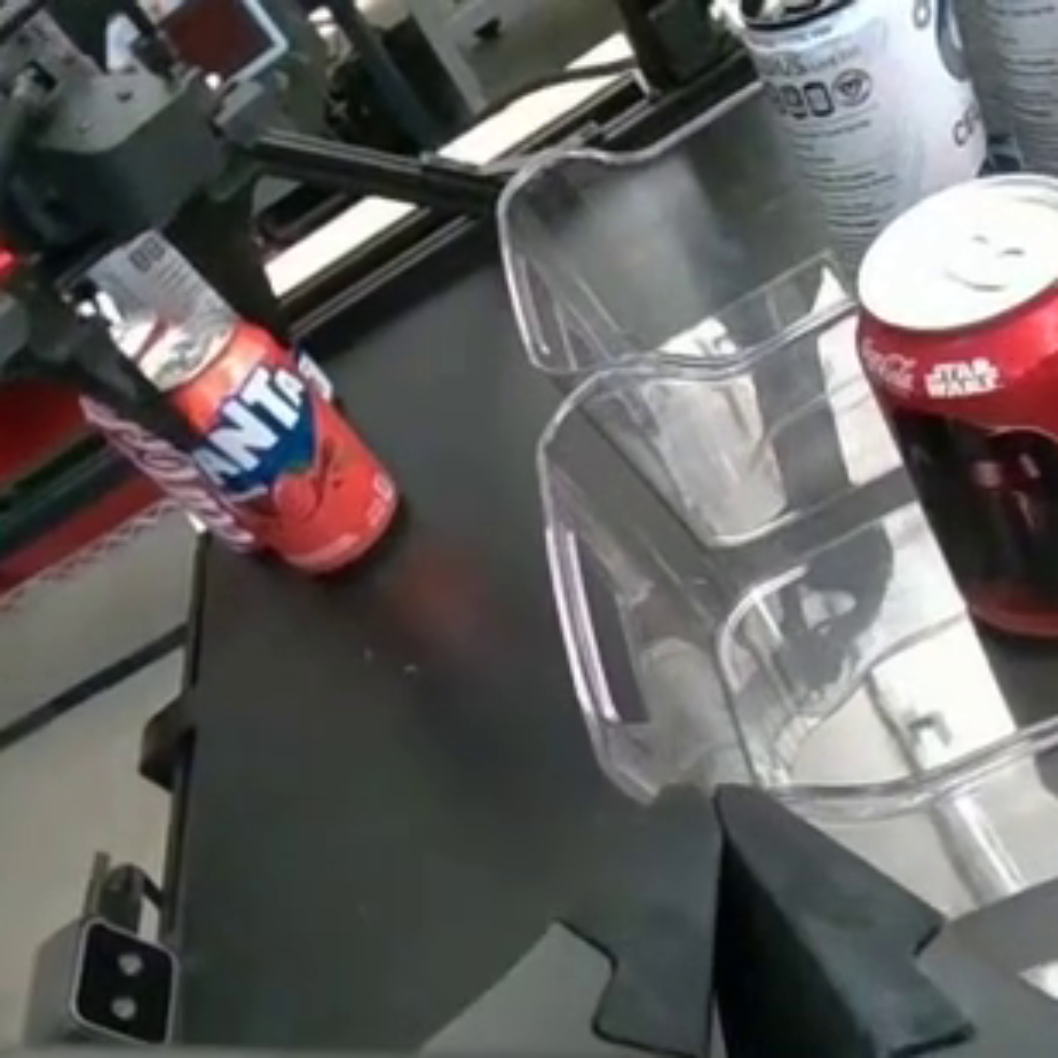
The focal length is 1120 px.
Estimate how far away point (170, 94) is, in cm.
40.0
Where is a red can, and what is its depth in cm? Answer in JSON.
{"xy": [1001, 345], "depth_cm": 25.2}
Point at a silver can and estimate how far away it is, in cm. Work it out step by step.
Position in the image: (863, 70)
Endpoints: (790, 140), (965, 61)
Apparent size = sqrt((965 - 790)^2 + (140 - 61)^2) = 192 px
Actual size ≈ 5.4 cm
Depth = focal length * actual size / apparent size = 1120 * 5.4 / 192 = 31.5 cm
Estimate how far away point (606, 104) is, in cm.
69.3
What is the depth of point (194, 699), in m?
0.549
